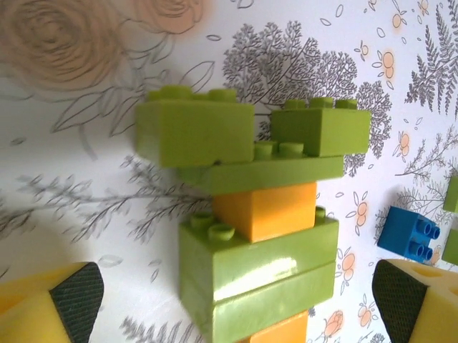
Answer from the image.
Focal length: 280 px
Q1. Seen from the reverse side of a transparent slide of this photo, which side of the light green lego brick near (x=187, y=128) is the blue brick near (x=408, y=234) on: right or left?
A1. left

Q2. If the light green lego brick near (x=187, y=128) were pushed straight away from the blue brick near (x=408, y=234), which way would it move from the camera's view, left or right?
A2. left

